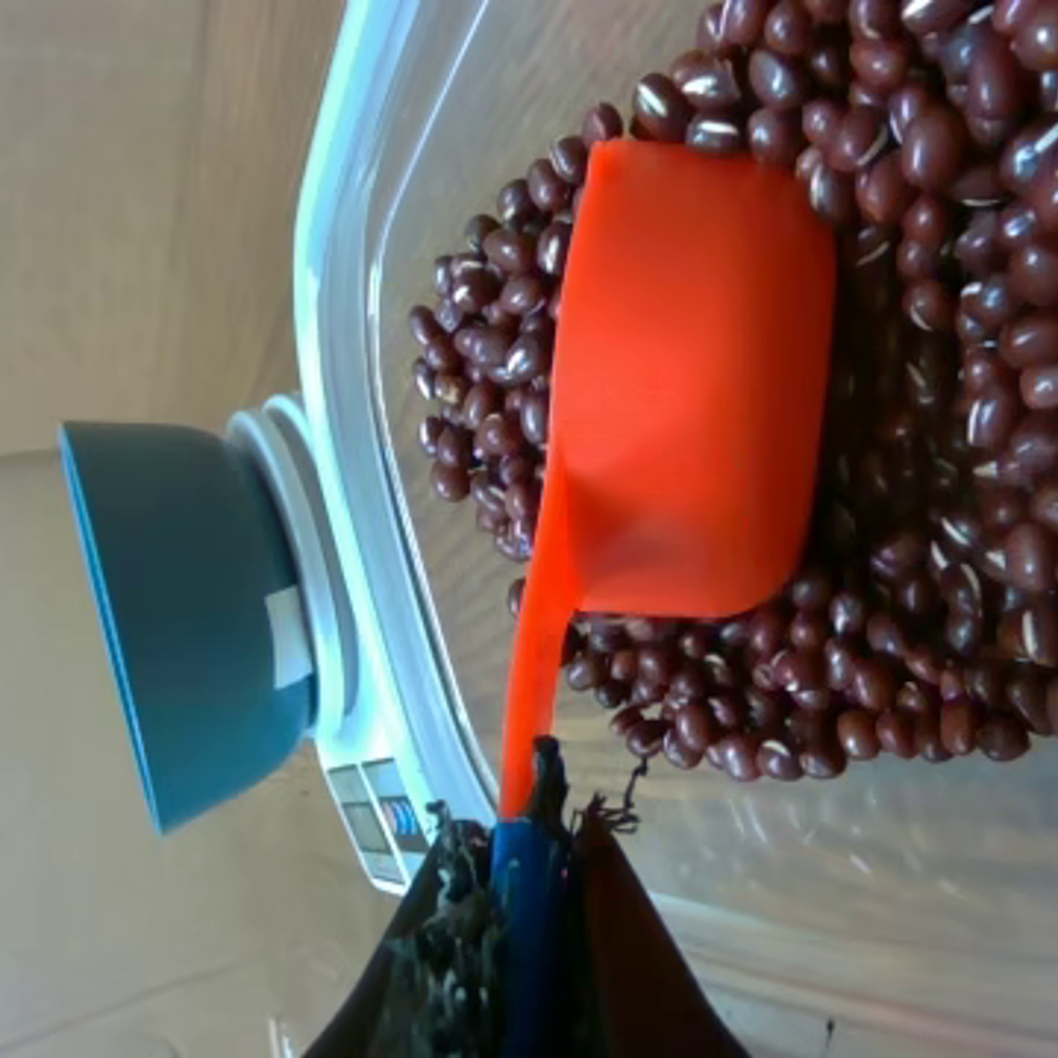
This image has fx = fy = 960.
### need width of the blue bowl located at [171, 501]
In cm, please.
6.7 centimeters

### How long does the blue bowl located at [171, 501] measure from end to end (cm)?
13.9 centimeters

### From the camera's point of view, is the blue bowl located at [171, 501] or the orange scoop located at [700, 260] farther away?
the blue bowl

